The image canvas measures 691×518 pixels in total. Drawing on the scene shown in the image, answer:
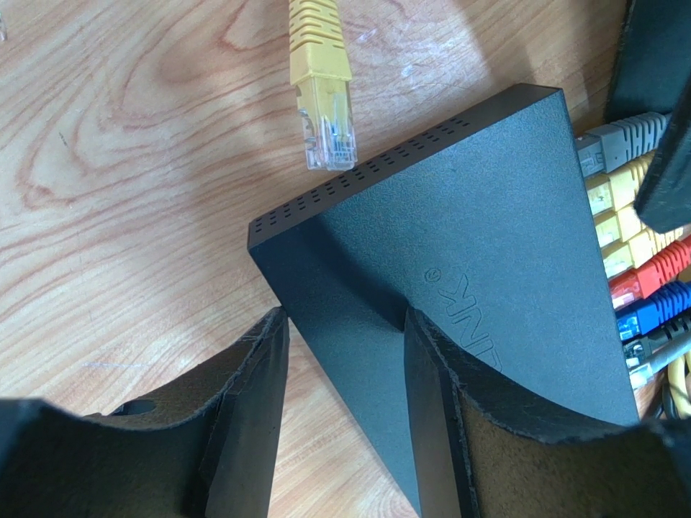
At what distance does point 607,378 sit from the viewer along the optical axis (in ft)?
0.572

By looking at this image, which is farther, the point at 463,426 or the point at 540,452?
the point at 463,426

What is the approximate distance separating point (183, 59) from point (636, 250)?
6.38 inches

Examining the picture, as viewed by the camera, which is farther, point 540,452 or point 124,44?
point 124,44

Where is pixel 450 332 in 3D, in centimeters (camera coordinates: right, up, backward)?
(3.5, -2.4, -15.5)

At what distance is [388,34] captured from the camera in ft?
0.456

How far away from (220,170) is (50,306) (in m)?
0.075

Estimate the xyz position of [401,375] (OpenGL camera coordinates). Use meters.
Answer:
(0.019, -0.039, -0.158)

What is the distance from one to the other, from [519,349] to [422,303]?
43 mm

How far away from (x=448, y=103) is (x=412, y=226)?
0.044 meters

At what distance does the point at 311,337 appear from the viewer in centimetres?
14.7

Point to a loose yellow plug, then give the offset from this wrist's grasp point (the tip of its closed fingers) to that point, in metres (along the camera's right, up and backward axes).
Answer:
[320, 108], offset (-0.006, 0.057, 0.036)

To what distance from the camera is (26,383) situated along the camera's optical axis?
166 mm

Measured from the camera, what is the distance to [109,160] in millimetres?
141

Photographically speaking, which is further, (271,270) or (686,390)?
(686,390)

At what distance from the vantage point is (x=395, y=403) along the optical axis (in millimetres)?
163

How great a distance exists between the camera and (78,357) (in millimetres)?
165

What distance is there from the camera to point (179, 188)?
148mm
